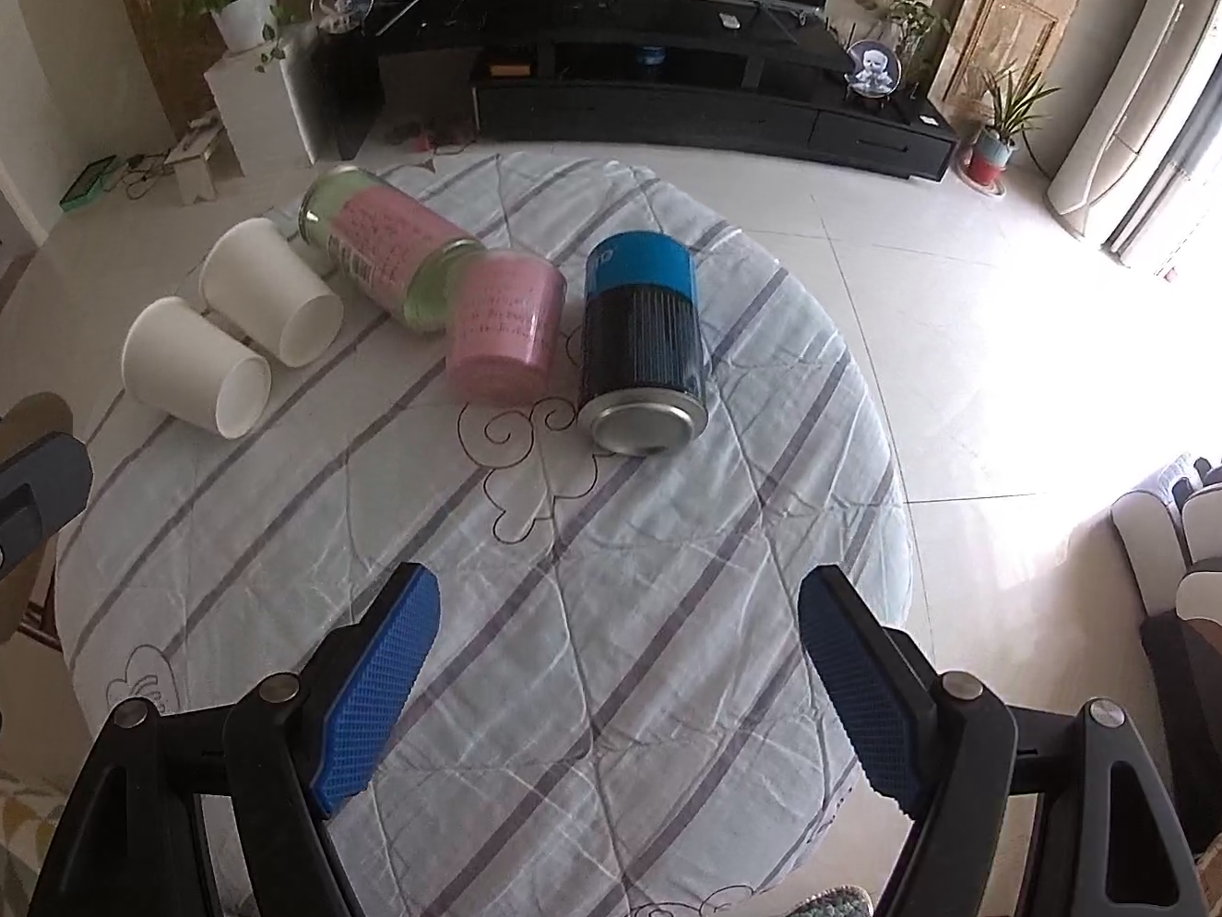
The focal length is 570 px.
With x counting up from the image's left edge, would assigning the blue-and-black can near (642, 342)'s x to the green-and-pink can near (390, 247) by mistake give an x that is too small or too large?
Too large.
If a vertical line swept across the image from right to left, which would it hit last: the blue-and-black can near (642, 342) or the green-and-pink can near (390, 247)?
The green-and-pink can.
